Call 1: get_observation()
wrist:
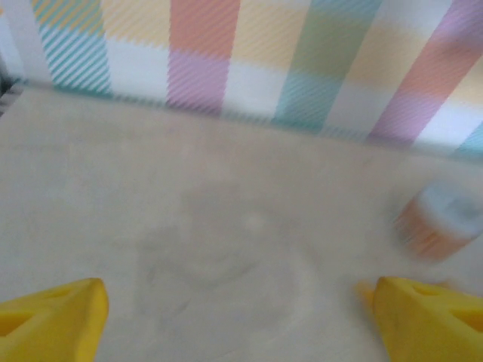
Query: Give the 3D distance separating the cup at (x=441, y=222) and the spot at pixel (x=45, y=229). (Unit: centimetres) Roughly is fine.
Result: 40 cm
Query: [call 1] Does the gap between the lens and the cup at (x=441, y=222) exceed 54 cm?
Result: no
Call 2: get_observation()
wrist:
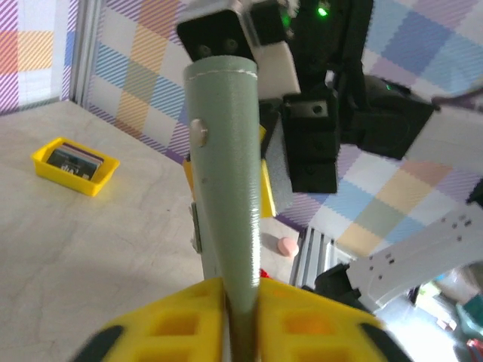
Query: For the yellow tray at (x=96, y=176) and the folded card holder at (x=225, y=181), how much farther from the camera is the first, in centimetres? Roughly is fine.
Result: 51 cm
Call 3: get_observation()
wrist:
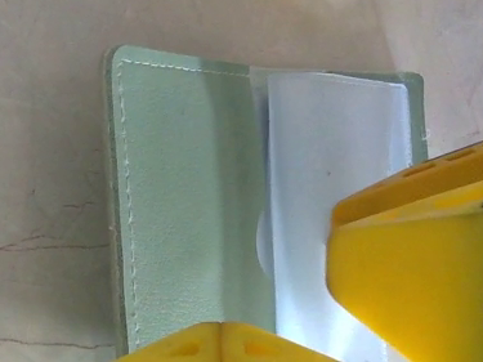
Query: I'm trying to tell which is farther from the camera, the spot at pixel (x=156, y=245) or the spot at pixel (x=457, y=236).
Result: the spot at pixel (x=156, y=245)
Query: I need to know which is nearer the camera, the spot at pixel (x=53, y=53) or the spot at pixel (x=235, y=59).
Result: the spot at pixel (x=53, y=53)
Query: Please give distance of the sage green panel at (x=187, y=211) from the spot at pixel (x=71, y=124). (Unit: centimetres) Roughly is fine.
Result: 4 cm
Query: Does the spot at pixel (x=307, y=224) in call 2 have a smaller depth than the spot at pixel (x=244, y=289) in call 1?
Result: no
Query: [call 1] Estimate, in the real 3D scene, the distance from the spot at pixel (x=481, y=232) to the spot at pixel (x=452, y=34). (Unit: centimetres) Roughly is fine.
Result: 27 cm
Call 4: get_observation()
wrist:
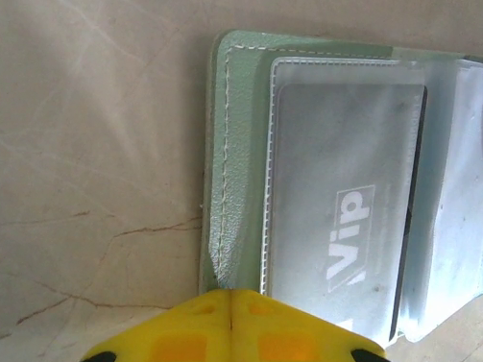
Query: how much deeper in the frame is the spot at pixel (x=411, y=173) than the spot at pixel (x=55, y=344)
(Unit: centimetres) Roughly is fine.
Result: 4 cm
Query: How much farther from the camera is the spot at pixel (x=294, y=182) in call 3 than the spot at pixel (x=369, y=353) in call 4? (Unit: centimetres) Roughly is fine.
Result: 11 cm
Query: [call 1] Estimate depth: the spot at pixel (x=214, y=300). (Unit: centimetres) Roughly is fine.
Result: 27 cm
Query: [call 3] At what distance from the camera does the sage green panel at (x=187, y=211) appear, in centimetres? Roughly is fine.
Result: 14 cm
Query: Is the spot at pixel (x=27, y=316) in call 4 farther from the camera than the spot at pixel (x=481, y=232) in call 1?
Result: no
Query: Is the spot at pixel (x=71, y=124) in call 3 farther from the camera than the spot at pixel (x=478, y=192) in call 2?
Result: no
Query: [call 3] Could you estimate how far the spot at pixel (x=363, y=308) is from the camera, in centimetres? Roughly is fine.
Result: 10 cm
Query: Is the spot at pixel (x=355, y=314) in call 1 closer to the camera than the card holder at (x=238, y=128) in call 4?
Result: no
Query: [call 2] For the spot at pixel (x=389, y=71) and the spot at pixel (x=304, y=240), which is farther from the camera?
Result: the spot at pixel (x=304, y=240)
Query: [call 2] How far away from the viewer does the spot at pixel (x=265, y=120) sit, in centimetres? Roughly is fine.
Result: 17 cm
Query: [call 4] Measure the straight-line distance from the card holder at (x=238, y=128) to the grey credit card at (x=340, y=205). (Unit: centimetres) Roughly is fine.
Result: 4 cm
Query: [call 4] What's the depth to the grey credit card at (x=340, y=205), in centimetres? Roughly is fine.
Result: 10 cm
